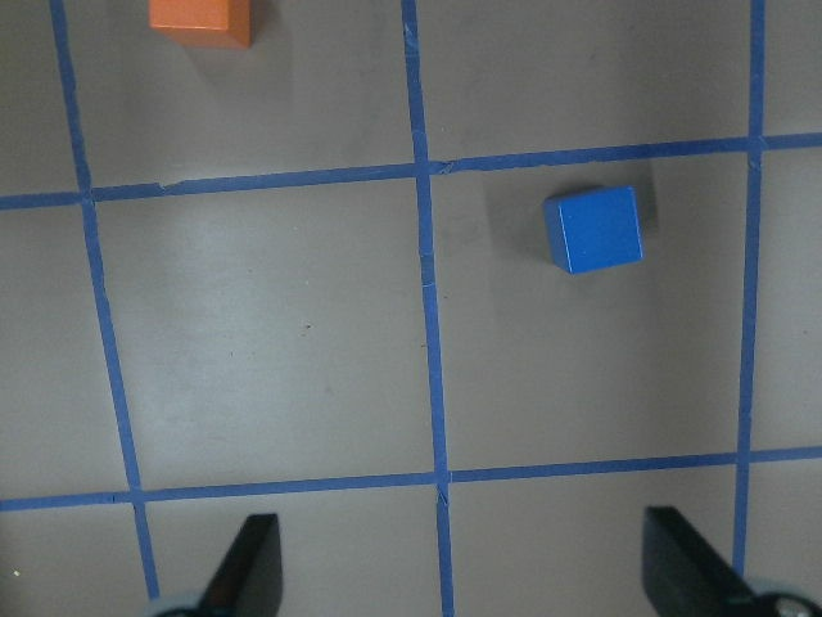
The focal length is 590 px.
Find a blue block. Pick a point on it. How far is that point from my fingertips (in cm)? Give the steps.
Where the fingertips would meet: pixel (458, 527), depth ≈ 16.0 cm
Blue block: pixel (592, 225), depth ≈ 38.8 cm
Ahead = object depth - fingertip depth = 38.8 - 16.0 = 22.8 cm
Right of the fingertips ≈ 10.3 cm
Down from the fingertips ≈ -11.1 cm
Total distance = √(ahead² + right² + down²) = √(22.8² + 10.3² + (-11.1)²) = 27.4 cm
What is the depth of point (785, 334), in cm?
45.2
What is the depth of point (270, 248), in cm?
44.1
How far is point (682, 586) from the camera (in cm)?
12.4
